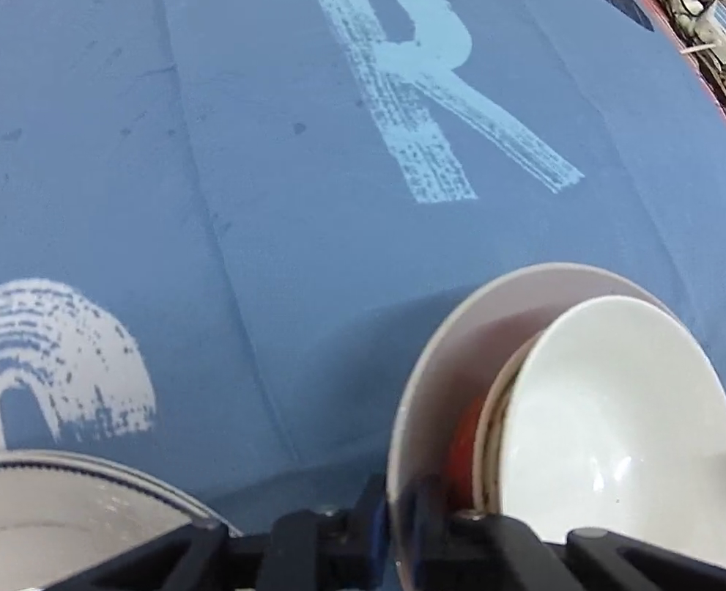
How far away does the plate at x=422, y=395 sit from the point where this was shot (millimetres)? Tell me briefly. Maybe 143 mm.
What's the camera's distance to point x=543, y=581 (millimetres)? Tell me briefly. I'd say 69 mm.
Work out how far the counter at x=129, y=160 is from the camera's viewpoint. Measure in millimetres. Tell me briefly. That's 212 mm.
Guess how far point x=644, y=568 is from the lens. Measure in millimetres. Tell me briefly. Close to 74 mm.
